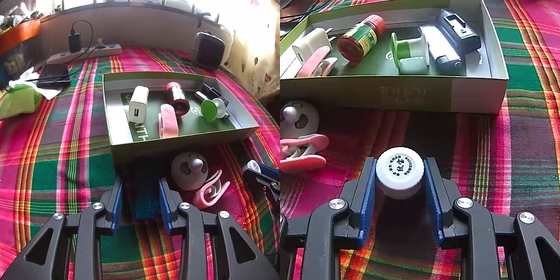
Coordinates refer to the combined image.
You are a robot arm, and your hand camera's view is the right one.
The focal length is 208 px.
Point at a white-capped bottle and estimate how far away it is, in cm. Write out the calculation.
Location: (399, 171)
Opposite edges: (392, 197), (406, 147)
Span in pixels = √((406 − 392)² + (197 − 147)²) = 52 px
Physical span ≈ 2.9 cm
Depth = focal length × physical span ÷ span in pixels = 208 × 2.9 ÷ 52 = 11.6 cm
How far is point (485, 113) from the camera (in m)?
0.143
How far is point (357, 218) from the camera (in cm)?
7.3
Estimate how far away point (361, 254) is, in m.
0.098
